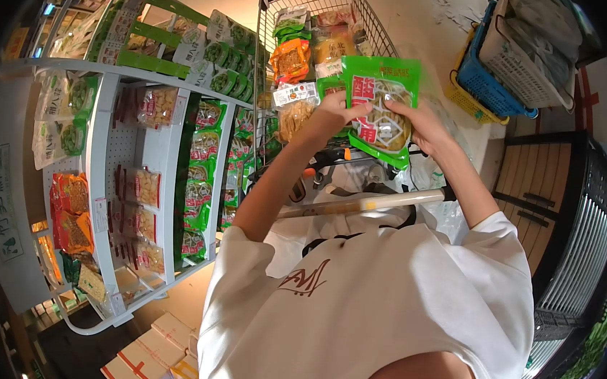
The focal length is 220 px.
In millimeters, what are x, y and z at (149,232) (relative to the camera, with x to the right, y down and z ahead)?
(-624, 164, 724)

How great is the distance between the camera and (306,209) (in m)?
0.48

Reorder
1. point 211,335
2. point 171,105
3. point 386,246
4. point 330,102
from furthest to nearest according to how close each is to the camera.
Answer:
point 171,105, point 330,102, point 386,246, point 211,335

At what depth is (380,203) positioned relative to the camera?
1.446 feet

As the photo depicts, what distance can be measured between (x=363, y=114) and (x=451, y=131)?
1.14m

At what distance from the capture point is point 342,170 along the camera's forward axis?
1404 millimetres

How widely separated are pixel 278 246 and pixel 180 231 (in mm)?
841

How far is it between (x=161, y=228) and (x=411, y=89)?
0.87 metres

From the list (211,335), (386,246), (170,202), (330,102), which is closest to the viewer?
(211,335)

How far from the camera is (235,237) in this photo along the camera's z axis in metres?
0.32

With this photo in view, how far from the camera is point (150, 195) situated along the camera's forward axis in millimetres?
681

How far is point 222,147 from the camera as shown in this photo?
35.61 inches

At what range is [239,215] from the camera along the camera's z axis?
36.4 cm

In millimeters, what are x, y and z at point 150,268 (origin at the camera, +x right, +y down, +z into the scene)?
(-652, 324, 728)

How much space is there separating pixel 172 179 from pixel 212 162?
0.27 meters

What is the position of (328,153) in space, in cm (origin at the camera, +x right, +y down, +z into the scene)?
(5.4, -7.9, 48.5)

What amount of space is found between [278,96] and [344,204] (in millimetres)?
388

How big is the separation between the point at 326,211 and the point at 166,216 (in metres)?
0.58

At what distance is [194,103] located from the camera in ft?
2.62

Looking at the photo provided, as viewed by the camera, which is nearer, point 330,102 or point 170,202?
point 330,102

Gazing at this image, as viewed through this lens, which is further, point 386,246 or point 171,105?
point 171,105

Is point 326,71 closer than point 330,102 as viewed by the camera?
No

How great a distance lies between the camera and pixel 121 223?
664 mm
